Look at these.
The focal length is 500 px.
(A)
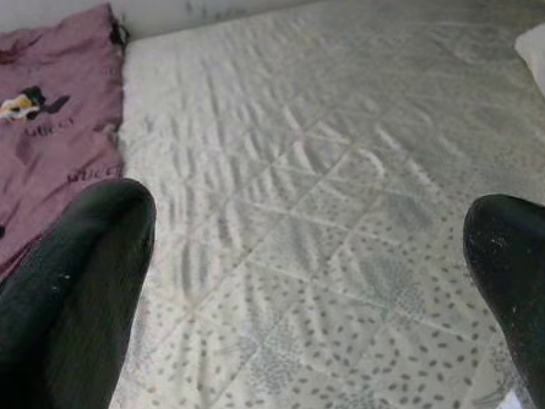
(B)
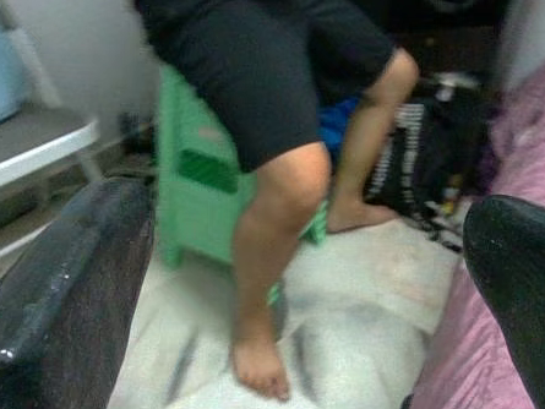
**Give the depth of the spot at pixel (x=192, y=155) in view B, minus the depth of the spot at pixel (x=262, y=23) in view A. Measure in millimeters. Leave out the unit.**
-251

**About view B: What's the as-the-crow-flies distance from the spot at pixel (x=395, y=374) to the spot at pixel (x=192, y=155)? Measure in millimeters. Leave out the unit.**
630

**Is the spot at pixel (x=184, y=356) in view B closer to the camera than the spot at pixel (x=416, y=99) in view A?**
No

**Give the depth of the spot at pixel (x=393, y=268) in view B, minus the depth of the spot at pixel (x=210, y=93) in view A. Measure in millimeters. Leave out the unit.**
203

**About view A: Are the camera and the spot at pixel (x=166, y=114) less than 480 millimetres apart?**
No

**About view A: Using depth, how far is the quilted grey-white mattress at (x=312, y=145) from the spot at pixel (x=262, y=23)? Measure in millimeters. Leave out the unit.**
676

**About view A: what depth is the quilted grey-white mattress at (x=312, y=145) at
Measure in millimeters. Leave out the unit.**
837

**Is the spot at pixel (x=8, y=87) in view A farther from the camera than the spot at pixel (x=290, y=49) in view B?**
Yes

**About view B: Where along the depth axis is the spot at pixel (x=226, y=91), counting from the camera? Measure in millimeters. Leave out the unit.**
816

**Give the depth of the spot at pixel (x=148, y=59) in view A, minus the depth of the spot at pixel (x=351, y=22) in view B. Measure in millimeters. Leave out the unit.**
279

